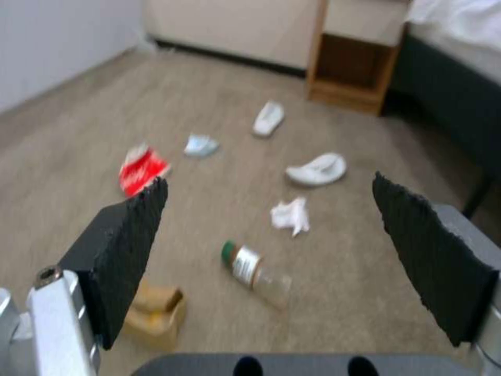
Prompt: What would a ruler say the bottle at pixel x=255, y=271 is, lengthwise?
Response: 16.6 cm

